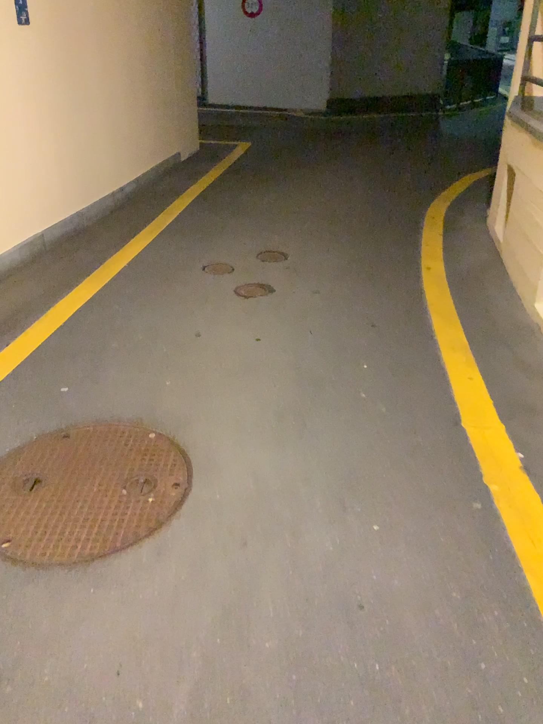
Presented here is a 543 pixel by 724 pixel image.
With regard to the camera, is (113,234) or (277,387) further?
(113,234)

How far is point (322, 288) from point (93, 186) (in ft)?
7.76

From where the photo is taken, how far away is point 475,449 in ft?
7.58

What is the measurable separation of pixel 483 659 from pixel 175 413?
1500 millimetres

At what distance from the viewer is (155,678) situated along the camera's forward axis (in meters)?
1.49

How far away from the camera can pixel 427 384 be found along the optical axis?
8.98 ft

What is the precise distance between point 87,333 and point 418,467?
1911 millimetres

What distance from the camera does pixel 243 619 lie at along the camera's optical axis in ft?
5.41

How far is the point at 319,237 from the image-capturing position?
15.3ft

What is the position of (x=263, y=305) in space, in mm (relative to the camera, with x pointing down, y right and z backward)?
(-288, -43, -3557)

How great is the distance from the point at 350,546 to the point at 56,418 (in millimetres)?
1362

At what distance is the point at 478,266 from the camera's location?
412 centimetres

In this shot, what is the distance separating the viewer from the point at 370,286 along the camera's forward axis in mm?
3814

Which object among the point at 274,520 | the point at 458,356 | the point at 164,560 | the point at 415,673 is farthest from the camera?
the point at 458,356

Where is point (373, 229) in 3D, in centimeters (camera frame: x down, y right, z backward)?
(-100, 82, -480)

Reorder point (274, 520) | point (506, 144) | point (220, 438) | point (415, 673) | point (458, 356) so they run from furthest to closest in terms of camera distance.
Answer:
point (506, 144)
point (458, 356)
point (220, 438)
point (274, 520)
point (415, 673)

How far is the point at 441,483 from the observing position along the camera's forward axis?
2.14m

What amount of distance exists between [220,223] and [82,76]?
60.8 inches

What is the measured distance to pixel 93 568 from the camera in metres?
1.81

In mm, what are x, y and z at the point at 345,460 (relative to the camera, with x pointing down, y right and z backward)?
(403, 282, -2266)

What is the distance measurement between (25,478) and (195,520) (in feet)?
2.25

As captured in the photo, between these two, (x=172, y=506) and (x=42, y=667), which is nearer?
(x=42, y=667)

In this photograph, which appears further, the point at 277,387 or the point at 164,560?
the point at 277,387
